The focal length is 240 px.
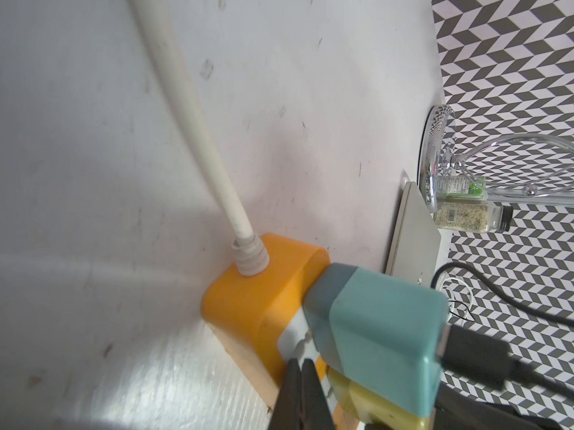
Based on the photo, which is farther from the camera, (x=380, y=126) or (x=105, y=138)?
(x=380, y=126)

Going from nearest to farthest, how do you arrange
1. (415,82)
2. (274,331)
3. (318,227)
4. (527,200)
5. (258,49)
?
(274,331), (258,49), (318,227), (415,82), (527,200)

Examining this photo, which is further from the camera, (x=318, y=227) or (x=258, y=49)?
(x=318, y=227)

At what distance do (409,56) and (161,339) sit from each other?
336 millimetres

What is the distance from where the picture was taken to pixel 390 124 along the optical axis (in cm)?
25.5

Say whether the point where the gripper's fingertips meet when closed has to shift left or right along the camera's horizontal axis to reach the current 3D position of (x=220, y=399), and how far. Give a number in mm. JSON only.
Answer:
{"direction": "left", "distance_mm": 30}

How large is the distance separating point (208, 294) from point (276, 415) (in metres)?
0.049

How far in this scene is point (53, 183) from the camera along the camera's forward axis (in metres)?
0.059

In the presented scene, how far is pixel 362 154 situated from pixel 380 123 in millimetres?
47

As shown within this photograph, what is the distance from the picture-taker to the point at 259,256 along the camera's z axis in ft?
0.322

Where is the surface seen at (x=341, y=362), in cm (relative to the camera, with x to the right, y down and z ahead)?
(2.3, 5.8, 9.9)

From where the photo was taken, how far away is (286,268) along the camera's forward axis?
0.313ft

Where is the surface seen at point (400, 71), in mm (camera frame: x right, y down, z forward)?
(118, -140, 259)

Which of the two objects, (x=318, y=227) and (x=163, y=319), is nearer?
(x=163, y=319)

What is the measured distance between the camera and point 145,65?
7.2 cm

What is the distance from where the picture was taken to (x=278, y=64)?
0.119 m

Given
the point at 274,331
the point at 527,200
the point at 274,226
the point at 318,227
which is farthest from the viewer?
the point at 527,200

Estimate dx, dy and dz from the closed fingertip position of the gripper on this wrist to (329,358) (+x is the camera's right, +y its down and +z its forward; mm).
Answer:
(20, 5, 10)

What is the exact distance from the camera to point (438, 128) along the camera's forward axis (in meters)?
0.352

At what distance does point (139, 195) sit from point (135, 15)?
0.047m

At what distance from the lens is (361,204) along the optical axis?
0.724 feet

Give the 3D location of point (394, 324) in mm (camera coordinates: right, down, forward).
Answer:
(37, 35, 82)

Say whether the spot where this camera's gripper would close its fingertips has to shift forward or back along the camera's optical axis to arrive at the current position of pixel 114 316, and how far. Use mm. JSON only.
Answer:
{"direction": "back", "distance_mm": 20}

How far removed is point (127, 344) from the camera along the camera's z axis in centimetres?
7.7

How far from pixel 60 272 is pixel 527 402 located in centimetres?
113.6

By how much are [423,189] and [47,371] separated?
40.5 centimetres

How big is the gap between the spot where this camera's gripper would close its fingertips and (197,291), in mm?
43
